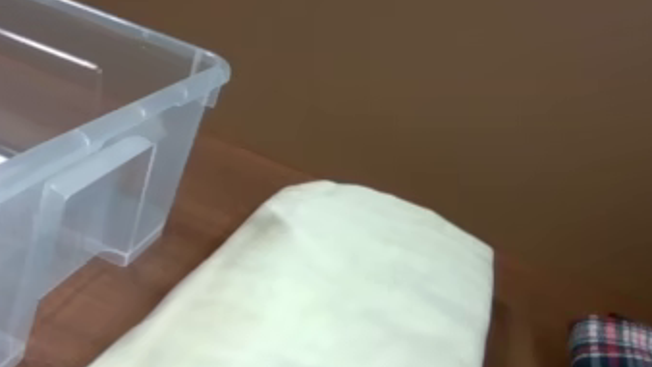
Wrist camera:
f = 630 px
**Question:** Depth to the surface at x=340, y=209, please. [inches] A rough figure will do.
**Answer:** The camera is 19 inches from the surface at x=340, y=209.

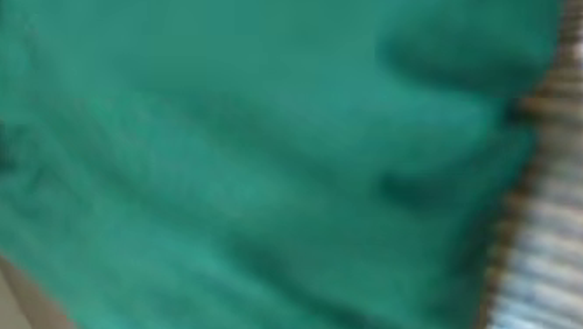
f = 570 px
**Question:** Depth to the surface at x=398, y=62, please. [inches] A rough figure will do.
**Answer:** The camera is 4 inches from the surface at x=398, y=62.

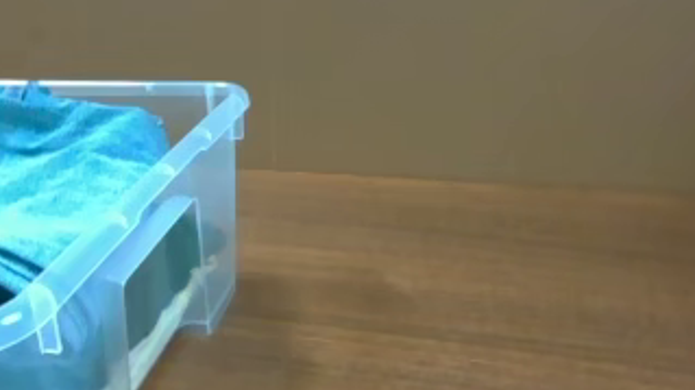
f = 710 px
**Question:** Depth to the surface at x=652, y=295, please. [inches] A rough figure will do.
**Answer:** The camera is 18 inches from the surface at x=652, y=295.

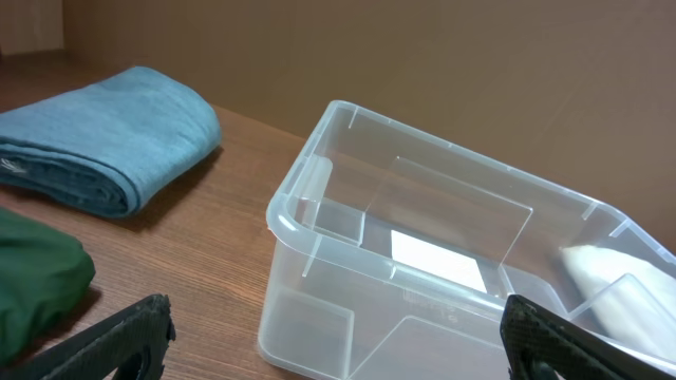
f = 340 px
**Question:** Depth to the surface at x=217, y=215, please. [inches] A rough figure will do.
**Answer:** The camera is 14 inches from the surface at x=217, y=215.

